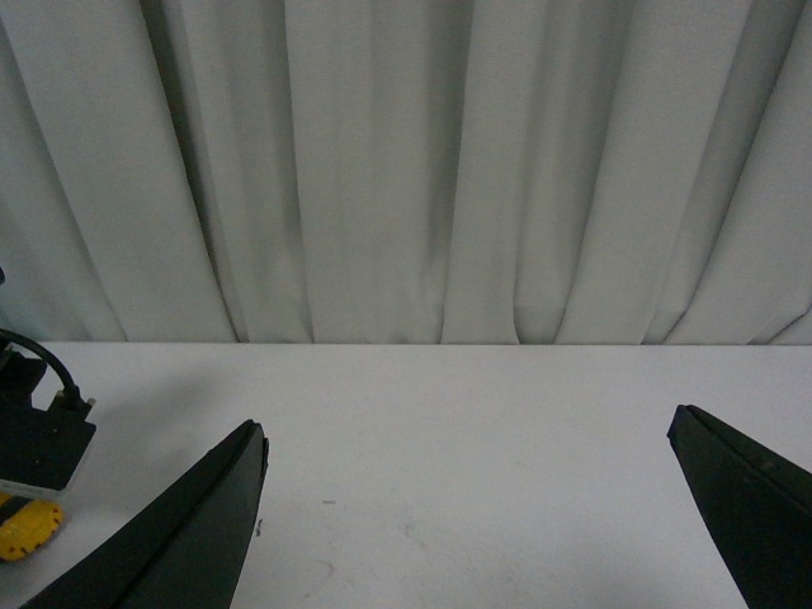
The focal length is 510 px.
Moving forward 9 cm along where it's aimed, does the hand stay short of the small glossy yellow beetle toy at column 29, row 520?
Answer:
Yes
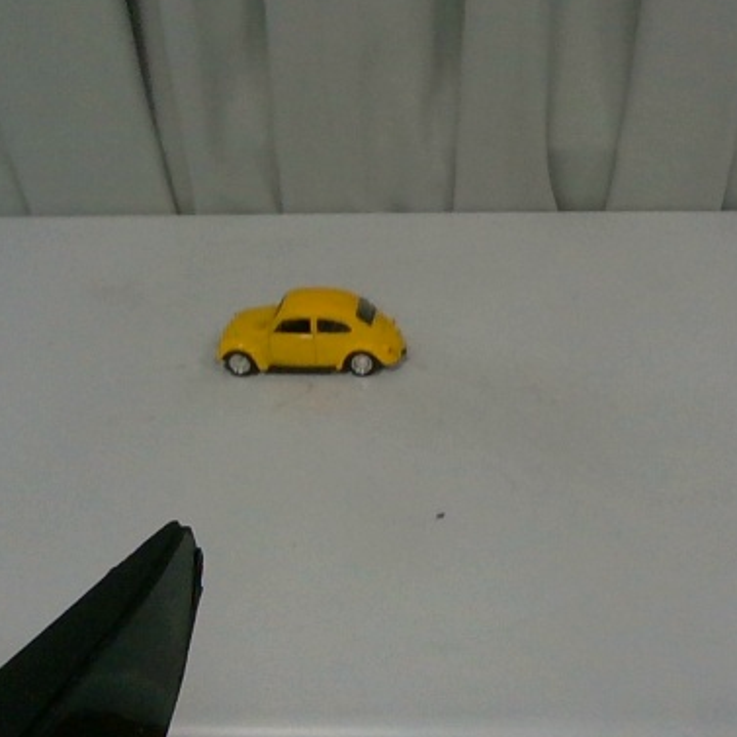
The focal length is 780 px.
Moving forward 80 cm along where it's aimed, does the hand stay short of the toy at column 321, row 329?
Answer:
No
